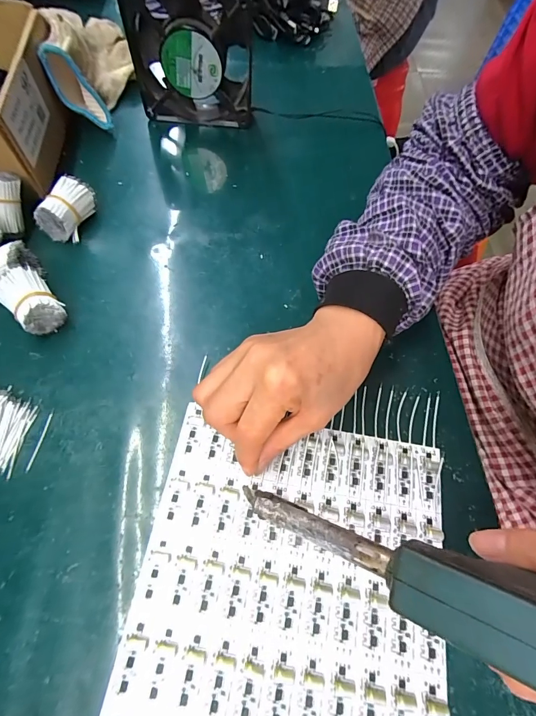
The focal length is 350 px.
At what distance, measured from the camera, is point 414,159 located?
0.297 m

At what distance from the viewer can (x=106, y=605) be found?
222 mm

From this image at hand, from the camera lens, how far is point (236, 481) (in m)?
0.257

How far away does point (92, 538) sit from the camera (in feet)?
0.777

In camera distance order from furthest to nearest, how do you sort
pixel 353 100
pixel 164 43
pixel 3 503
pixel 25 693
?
pixel 353 100, pixel 164 43, pixel 3 503, pixel 25 693

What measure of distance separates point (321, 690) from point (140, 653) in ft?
0.362

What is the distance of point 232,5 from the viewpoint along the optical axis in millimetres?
310

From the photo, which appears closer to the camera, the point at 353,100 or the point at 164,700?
the point at 164,700

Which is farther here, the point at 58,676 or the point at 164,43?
the point at 164,43

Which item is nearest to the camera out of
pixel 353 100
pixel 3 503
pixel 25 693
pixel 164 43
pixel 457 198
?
pixel 25 693

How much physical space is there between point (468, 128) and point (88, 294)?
13.04 inches

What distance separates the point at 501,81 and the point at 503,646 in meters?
0.317

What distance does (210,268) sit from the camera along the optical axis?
1.095 ft

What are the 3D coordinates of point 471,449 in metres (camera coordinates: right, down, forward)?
(0.159, 0.071, 0.277)

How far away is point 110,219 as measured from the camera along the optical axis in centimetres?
34.9

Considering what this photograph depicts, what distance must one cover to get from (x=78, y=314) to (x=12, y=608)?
0.210m

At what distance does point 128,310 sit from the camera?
31.1 centimetres

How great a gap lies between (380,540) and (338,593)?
45mm

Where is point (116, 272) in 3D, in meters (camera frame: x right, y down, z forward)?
(-0.138, -0.078, 0.323)

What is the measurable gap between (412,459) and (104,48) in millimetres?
567

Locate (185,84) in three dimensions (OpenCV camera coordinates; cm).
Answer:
(-8.7, -28.7, 37.2)

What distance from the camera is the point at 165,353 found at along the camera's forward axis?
0.297 metres

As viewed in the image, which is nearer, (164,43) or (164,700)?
(164,700)
